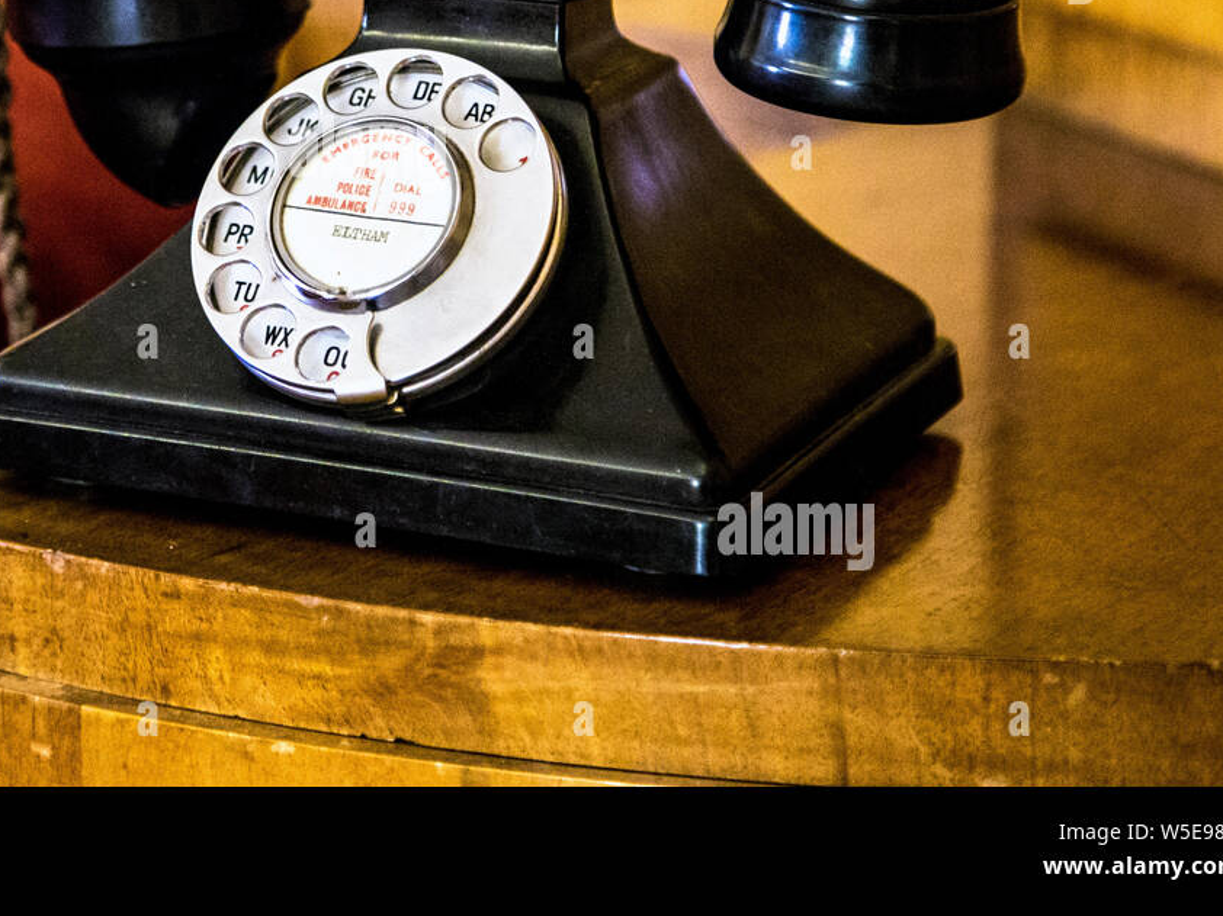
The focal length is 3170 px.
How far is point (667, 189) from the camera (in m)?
0.64
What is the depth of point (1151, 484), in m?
0.66
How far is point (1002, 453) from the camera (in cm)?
67.5
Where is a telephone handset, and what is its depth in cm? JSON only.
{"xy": [475, 148], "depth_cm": 63.0}
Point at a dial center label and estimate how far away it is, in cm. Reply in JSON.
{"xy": [368, 206], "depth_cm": 63.1}
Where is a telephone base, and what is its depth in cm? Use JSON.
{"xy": [443, 489], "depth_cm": 61.3}
